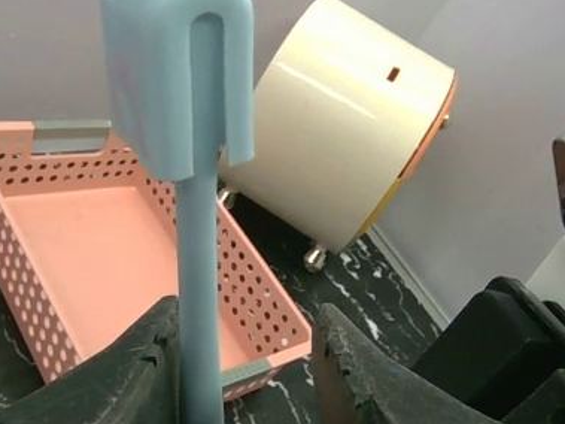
Of point x=516, y=55 and point x=561, y=279, the one with the larger depth is point x=516, y=55.
Of point x=361, y=193 and point x=230, y=150, the one with the larger depth is point x=361, y=193.
The distance separating point x=516, y=55 and point x=361, y=193 is roughly 12.2 in.
Point x=357, y=53 lies at roughly 25.3 in from the camera.
The camera is separated from point x=38, y=97 by 25.7 in.
A straight line from point x=561, y=279 to point x=230, y=150 would be 5.2 in long.
